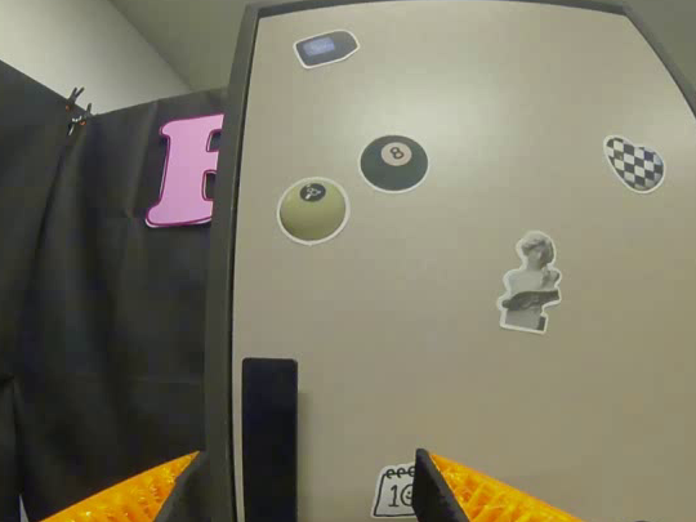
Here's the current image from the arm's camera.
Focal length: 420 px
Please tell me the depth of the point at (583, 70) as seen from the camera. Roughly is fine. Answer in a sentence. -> The image puts the point at (583, 70) at a depth of 10 in.
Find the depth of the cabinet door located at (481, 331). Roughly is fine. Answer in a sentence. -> The camera depth at the cabinet door located at (481, 331) is 9 in.
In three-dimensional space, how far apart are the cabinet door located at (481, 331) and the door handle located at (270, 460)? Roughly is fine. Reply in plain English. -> Straight-line distance, the cabinet door located at (481, 331) to the door handle located at (270, 460): 6 in.
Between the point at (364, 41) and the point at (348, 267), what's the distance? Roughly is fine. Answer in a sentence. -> Measured point to point, the point at (364, 41) and the point at (348, 267) are 8 in apart.
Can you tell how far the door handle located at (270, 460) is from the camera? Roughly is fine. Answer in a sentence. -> The door handle located at (270, 460) is at a depth of 7 in.
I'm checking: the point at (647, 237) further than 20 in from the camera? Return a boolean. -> False
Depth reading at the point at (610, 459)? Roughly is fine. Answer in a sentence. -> As far as I can tell, the point at (610, 459) is 7 in from the camera.
